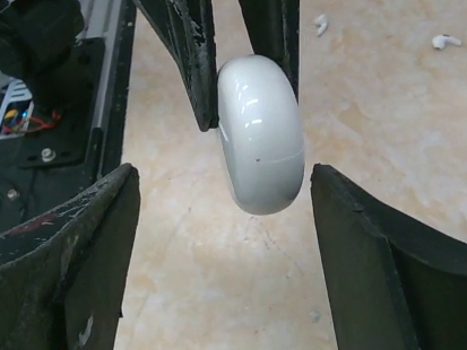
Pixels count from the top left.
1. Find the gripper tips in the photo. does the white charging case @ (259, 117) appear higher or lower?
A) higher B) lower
A
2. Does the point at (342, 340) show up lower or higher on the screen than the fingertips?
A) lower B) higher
A
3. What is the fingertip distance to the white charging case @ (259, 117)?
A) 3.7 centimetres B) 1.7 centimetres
A
